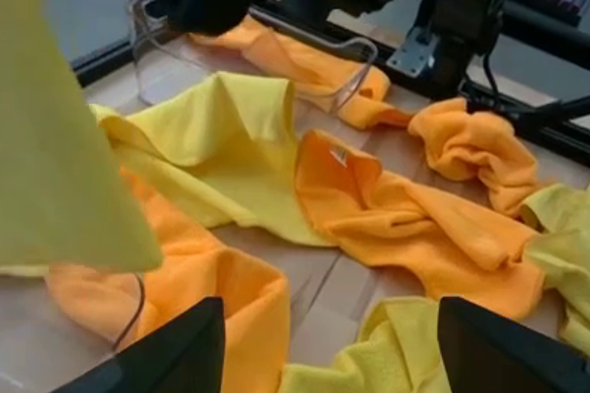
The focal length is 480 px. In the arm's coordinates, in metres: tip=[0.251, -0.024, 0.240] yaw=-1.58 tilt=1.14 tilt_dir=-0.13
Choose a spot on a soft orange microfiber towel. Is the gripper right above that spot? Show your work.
Soft orange microfiber towel: pixel (205, 270)
Going straight down, the gripper lands: below the picture
Gap right in the picture: about -0.026 m
Gap up in the picture: about 0.170 m
Picture right, in the arm's axes = (cos(yaw), sin(yaw)) = (cos(-1.58), sin(-1.58)) = (-0.009, -1.000)
Picture up, in the arm's axes = (-sin(yaw), cos(yaw)) = (1.000, -0.009)
Move = gap right * picture right + gap up * picture up = -0.026 * (-0.009, -1.000) + 0.170 * (1.000, -0.009) = (0.170, 0.024) m
Goal = tip + move = (0.251, -0.024) + (0.170, 0.024) = (0.421, 0.000) m
Distance to move = sqrt(0.170^2 + 0.024^2) = 0.172 m
Lined up (within 0.02 m)? 0.172 >= 0.02, so no
